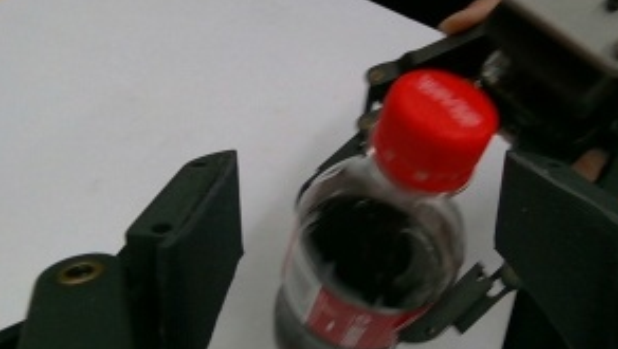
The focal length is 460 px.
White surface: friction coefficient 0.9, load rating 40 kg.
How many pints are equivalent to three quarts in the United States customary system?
Three quarts are equivalent to six pints.
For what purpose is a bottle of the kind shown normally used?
It is normally used to store and carry a beverage.
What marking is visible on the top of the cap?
The top of the cap bears white lettering.
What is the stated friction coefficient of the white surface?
The stated friction coefficient of the white surface is 0.9.
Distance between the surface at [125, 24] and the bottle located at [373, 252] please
37.0 cm.
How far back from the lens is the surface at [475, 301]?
17.1 cm.
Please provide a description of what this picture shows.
The picture shows a clear plastic bottle with a red cap and dark contents, positioned between black gripper fingers above a white surface, with other dark mechanical parts nearby.
